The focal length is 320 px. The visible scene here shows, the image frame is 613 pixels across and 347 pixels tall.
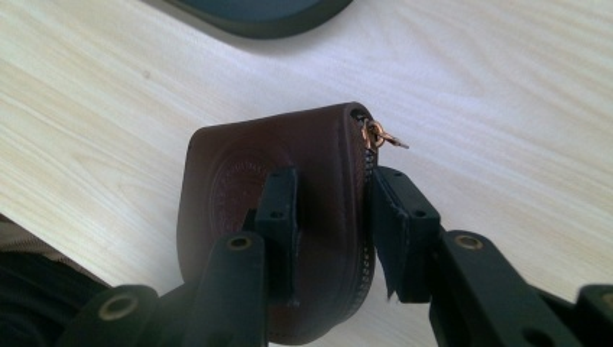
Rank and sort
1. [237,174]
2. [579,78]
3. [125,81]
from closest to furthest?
[237,174], [579,78], [125,81]

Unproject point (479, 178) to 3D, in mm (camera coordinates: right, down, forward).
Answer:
(106, 3, 192)

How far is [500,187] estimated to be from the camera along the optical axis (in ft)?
0.62

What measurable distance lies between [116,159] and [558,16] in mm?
297

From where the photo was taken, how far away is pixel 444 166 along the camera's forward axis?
194 mm

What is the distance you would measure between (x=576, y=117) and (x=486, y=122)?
1.92 inches

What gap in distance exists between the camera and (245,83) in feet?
0.69

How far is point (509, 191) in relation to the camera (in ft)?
0.62

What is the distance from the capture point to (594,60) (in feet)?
0.58

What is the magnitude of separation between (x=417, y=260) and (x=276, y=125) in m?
0.08

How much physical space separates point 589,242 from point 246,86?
23.1 cm

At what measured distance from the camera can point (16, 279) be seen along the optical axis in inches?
11.81

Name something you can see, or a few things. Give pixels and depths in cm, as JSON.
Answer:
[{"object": "brown leather pouch", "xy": [239, 180], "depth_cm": 14.3}]

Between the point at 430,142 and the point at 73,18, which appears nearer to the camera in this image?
the point at 430,142

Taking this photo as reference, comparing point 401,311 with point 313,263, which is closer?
point 313,263

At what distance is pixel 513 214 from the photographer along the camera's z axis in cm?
19.0

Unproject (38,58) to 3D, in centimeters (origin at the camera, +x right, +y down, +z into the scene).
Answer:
(-19.8, -8.5, 23.1)

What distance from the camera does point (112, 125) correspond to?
22.5 cm
